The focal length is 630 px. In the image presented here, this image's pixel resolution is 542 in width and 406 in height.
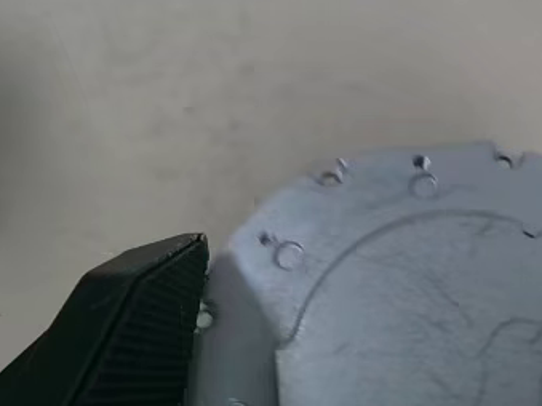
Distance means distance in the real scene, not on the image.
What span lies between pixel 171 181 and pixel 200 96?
1.34 inches

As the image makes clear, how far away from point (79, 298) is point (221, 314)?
1.04 inches

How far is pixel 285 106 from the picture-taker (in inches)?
7.85

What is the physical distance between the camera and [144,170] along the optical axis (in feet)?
0.618

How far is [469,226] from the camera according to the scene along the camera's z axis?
3.80 inches

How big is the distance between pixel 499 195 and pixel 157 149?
118 millimetres

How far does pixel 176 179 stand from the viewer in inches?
7.31

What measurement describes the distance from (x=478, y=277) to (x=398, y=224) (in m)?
0.015

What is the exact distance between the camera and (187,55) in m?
0.216

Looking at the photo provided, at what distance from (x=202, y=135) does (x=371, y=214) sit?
10.5 cm

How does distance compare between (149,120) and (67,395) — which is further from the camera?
(149,120)

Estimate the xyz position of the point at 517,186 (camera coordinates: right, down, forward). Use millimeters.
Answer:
(41, -3, 101)

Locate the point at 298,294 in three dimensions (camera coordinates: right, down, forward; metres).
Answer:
(0.004, 0.014, 0.095)

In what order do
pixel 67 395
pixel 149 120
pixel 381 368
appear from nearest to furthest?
pixel 67 395, pixel 381 368, pixel 149 120

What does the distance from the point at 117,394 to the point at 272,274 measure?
35 millimetres

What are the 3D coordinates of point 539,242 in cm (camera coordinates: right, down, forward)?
(4.2, 0.6, 9.4)

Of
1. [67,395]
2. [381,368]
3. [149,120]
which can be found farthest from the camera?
[149,120]

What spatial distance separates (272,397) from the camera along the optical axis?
0.087 metres

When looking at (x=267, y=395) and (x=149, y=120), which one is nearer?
(x=267, y=395)

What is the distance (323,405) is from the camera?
0.085m

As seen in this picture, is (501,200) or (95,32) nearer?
(501,200)

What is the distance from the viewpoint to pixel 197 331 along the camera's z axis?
0.317ft

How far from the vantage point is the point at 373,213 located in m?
0.100
